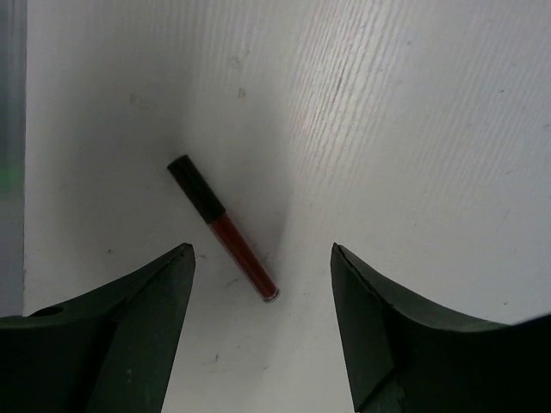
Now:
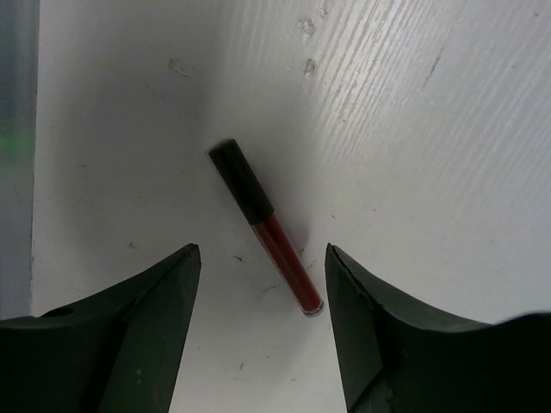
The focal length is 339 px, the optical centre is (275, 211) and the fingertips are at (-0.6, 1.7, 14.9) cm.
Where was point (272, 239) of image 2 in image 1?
[227, 235]
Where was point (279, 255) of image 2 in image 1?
[235, 250]
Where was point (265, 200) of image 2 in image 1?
[217, 202]
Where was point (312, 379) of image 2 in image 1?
[282, 366]
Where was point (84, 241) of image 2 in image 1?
[70, 250]
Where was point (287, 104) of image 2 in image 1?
[228, 124]
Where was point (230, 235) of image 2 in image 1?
[193, 236]
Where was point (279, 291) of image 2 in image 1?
[241, 282]
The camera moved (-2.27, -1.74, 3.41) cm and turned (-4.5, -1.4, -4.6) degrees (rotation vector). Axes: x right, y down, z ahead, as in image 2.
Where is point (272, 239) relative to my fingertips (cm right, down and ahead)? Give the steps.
Same point in image 1: (227, 235)
Lens distortion: small
Without the rotation = (227, 235) rotated by (4.5, 1.4, 4.6) degrees = (235, 205)
Shift in x = 235 − 272 = -37 px
Pixels from centre = 235 − 275 = -40 px
Depth = (focal length × move right − pixels from centre × move ahead) ÷ shift = (339 × (-2.27) − (-40) × 3.41) ÷ (-37) = (-769.53 − (-136.4)) ÷ (-37) = -633.13 ÷ (-37) = 17.1 cm
Right of the camera = (x − centre x) × depth ÷ focal length = (272 − 275) × 17.1 ÷ 339 = -0.2 cm
Down from the camera = (y − centre y) × depth ÷ focal length = (239 − 211) × 17.1 ÷ 339 = 1.4 cm
From the fingertips = (right, down, depth) − fingertips = (-0.2, 1.4, 17.1) − (-0.6, 1.7, 14.9) = (0.4, -0.3, 2.2) cm
If I closed now, would that point be between the fingertips? no
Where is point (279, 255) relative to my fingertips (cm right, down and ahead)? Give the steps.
Same point in image 1: (235, 250)
Lens distortion: small
Without the rotation = (235, 250) rotated by (4.5, 1.4, 4.6) degrees = (242, 220)
Shift in x = 242 − 279 = -37 px
Pixels from centre = 242 − 275 = -33 px
Depth = (focal length × move right − pixels from centre × move ahead) ÷ shift = (339 × (-2.27) − (-33) × 3.41) ÷ (-37) = (-769.53 − (-112.53)) ÷ (-37) = -657 ÷ (-37) = 17.8 cm
Right of the camera = (x − centre x) × depth ÷ focal length = (279 − 275) × 17.8 ÷ 339 = 0.2 cm
Down from the camera = (y − centre y) × depth ÷ focal length = (255 − 211) × 17.8 ÷ 339 = 2.3 cm
From the fingertips = (right, down, depth) − fingertips = (0.2, 2.3, 17.8) − (-0.6, 1.7, 14.9) = (0.8, 0.6, 2.9) cm
If I closed now, would that point be between the fingertips? no
